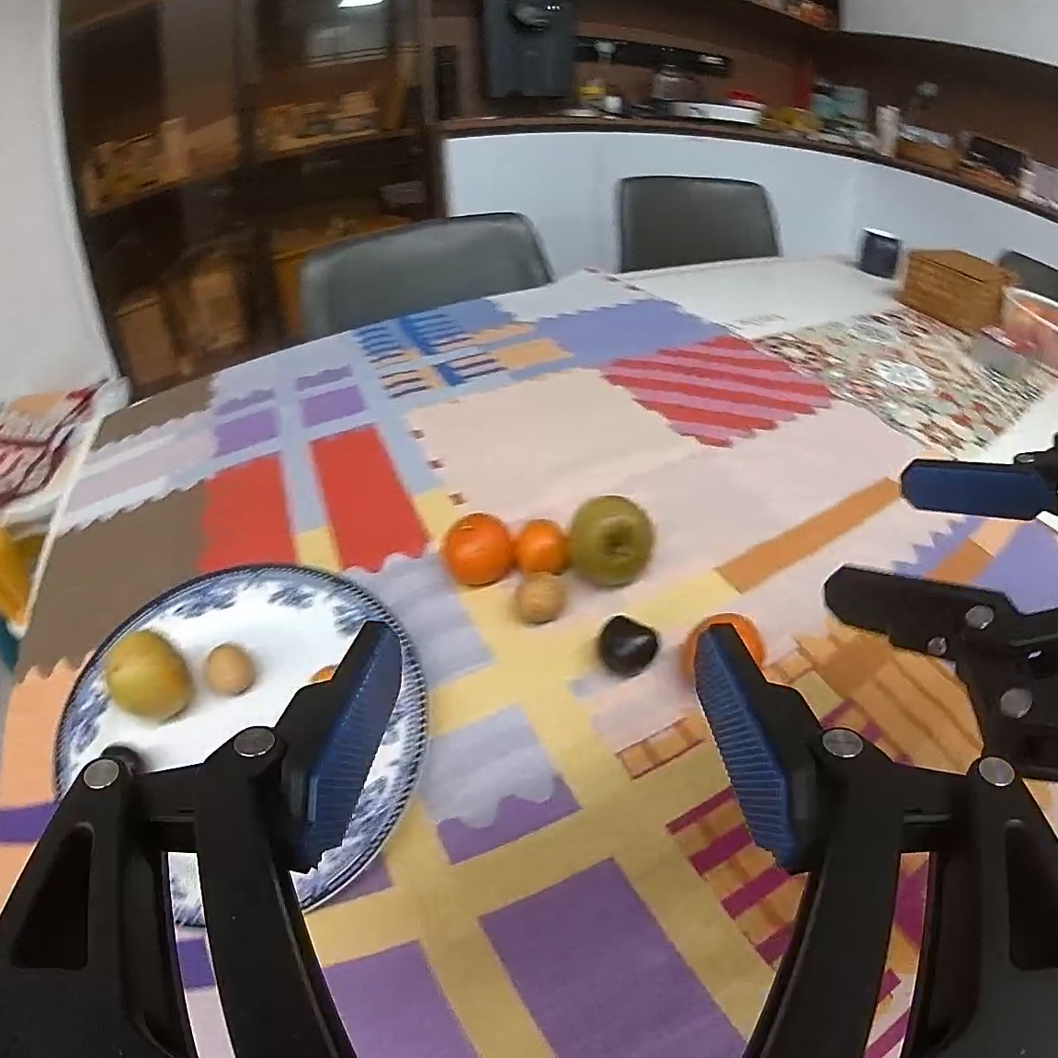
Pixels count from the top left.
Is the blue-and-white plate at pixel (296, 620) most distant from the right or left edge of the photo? right
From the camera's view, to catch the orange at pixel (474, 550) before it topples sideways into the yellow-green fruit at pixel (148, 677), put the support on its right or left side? left
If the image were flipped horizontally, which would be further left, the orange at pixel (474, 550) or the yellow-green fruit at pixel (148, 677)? the orange
